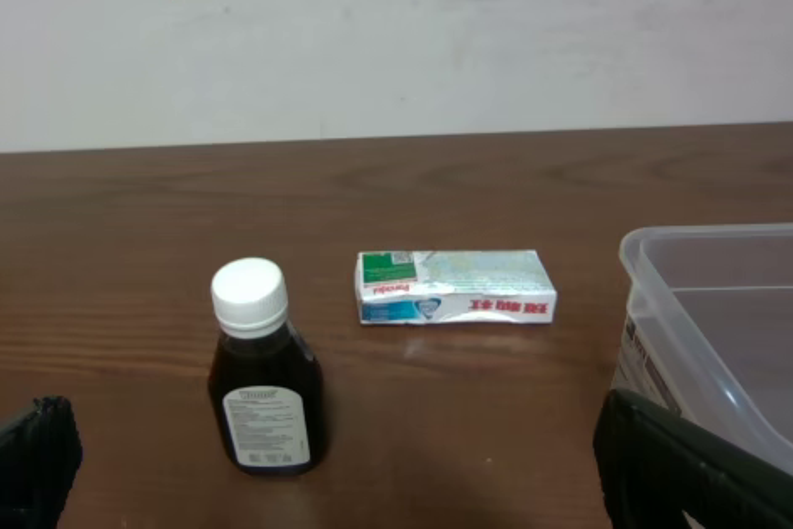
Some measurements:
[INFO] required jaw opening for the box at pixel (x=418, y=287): 4.6 cm.
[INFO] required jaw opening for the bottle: 4.7 cm.
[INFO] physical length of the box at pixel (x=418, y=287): 12.0 cm.
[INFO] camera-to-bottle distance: 23.3 cm.
